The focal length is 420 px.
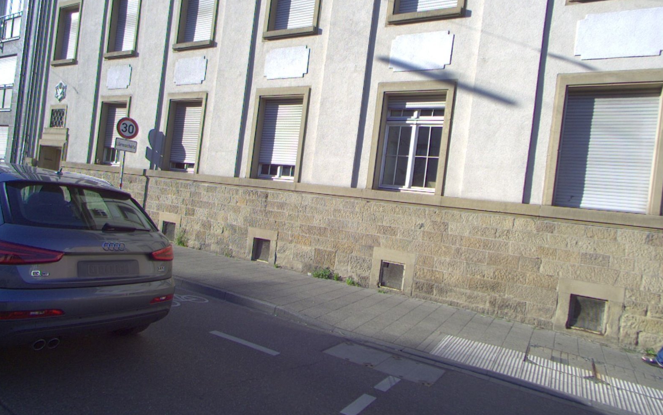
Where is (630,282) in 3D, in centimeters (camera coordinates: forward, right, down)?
(631, 446, 108)

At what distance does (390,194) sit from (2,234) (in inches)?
251

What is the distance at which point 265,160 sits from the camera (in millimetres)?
10149

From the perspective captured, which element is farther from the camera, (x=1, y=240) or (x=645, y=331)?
(x=645, y=331)

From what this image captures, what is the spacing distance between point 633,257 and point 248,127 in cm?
806

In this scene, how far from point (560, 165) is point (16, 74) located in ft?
61.2

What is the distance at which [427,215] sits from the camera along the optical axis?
783cm

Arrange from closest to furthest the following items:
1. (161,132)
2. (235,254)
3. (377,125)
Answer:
(377,125) < (235,254) < (161,132)

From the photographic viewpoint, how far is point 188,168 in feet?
38.1

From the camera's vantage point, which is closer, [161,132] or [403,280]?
[403,280]

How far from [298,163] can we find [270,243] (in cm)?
184

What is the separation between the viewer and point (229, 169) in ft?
33.8

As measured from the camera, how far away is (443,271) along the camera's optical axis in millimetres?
7621

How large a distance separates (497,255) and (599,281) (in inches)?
59.0

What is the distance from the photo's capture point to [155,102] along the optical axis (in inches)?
467

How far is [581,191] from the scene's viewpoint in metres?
6.98

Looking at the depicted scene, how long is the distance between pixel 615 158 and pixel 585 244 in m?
1.43

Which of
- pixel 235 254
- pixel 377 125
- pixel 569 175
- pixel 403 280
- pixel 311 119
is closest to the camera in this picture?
pixel 569 175

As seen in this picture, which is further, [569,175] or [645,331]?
[569,175]

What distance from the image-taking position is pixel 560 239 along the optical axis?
22.2ft

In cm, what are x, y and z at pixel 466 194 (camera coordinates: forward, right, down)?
(758, 243, -22)

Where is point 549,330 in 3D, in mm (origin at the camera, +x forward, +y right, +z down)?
(6727, 3499, 1900)

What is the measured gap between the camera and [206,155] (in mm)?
10767
